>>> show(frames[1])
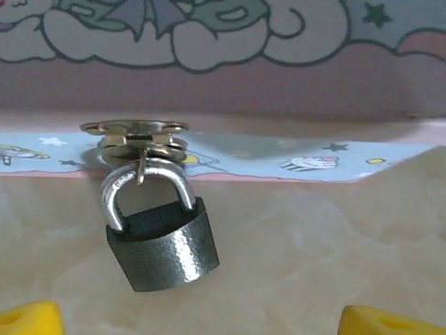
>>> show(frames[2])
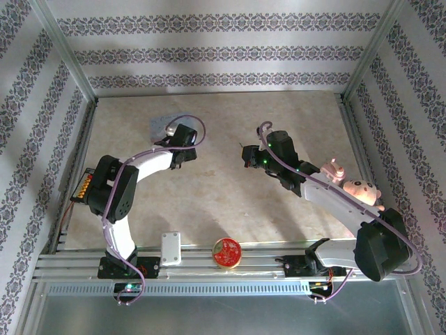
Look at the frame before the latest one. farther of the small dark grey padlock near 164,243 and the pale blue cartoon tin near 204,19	the small dark grey padlock
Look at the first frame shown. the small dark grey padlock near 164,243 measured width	3.2 cm
